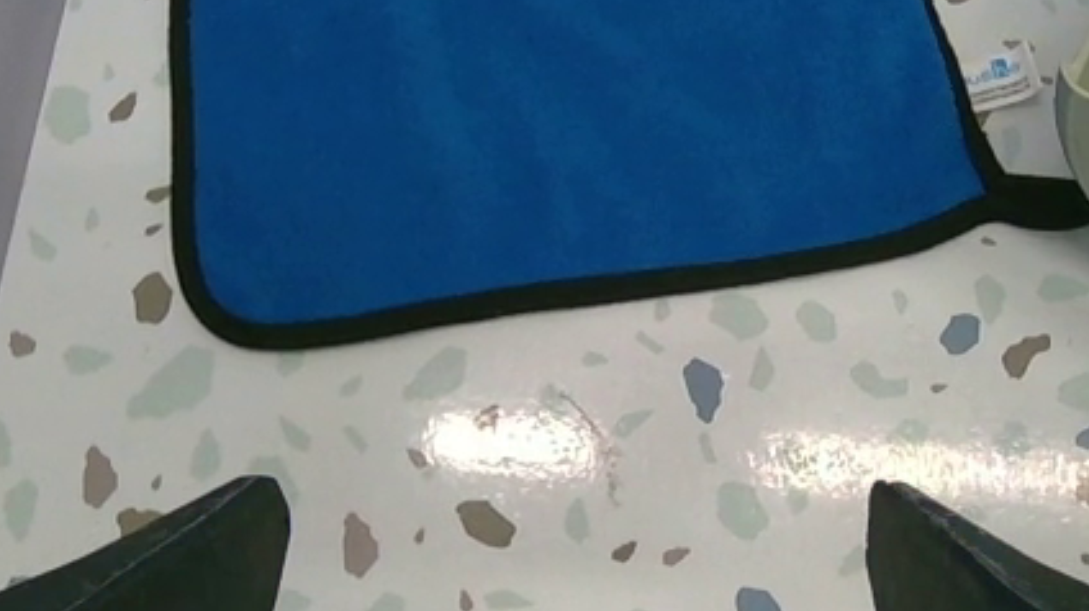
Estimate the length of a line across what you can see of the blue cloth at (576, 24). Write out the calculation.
Actual span ≈ 28.7 cm
Edge pixels: (170, 30), (938, 19)
Span in pixels = √((938 - 170)² + (30 - 19)²) = 768 px
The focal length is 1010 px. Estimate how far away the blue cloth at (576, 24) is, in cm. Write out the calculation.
Depth = focal length × actual span / span in pixels = 1010 × 28.7 / 768 = 37.7 cm
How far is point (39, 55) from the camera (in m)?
0.385
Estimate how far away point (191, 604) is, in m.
0.114
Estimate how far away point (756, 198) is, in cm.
34.9
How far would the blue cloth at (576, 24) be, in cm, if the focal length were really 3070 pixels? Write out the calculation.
Depth = focal length × actual span / span in pixels = 3070 × 28.7 / 768 = 114.7 cm
